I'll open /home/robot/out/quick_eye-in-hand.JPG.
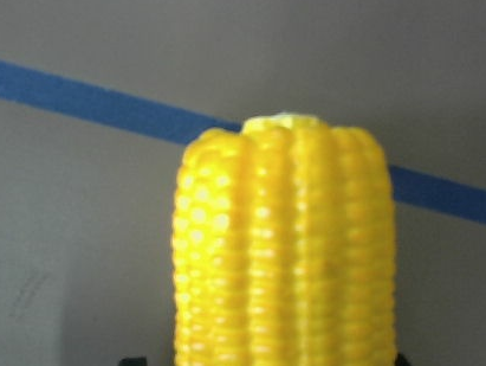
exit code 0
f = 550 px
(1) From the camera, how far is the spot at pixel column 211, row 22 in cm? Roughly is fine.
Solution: 15 centimeters
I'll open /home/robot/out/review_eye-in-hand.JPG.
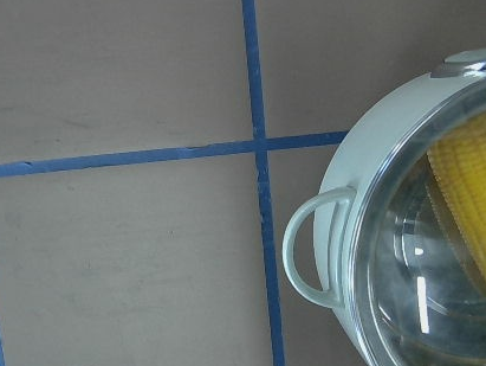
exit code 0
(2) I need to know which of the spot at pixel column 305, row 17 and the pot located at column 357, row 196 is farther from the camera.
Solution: the spot at pixel column 305, row 17
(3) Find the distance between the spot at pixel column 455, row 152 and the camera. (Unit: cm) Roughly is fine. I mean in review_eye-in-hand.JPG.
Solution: 36 centimeters
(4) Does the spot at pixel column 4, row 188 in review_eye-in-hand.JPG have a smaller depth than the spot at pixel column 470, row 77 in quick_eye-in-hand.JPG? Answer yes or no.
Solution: no
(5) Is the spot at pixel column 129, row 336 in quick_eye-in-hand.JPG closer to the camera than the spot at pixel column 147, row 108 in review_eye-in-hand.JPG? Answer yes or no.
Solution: yes
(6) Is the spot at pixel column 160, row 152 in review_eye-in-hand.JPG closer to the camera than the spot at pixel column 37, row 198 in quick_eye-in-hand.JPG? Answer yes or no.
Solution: no
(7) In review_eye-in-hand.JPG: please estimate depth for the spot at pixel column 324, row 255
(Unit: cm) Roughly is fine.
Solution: 39 centimeters
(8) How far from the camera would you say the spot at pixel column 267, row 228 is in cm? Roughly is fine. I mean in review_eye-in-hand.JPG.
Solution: 45 centimeters
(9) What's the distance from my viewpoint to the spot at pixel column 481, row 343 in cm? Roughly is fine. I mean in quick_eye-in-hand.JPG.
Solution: 17 centimeters
